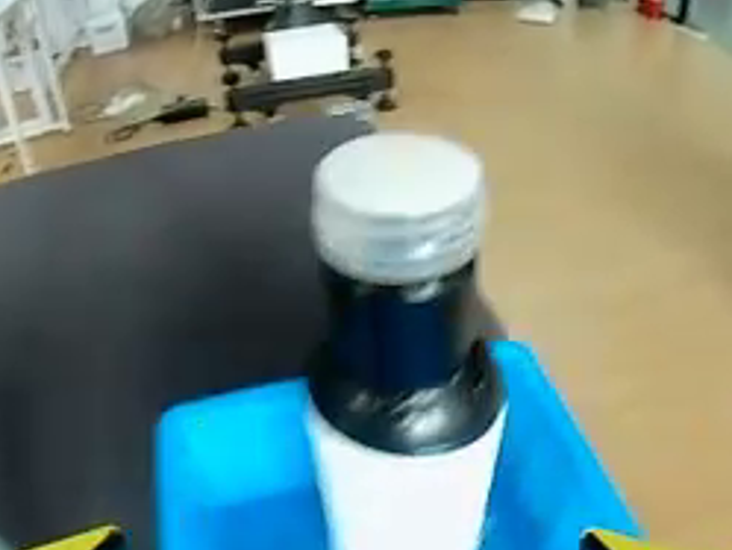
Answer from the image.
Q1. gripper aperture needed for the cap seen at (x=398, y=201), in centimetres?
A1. Roughly 4.1 cm.

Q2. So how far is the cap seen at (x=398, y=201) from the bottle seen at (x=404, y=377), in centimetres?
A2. Roughly 5.1 cm in a straight line.

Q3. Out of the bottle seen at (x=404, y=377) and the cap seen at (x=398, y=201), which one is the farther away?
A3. I think the bottle.

